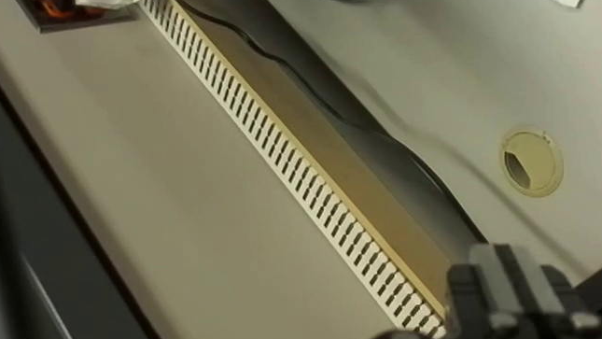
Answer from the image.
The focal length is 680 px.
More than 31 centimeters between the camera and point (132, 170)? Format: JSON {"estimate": true}
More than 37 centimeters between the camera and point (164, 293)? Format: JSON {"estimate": true}
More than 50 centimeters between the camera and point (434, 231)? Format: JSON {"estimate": true}
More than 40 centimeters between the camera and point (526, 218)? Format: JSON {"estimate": true}
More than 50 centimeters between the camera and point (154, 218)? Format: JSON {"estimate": true}
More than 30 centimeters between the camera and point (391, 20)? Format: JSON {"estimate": true}
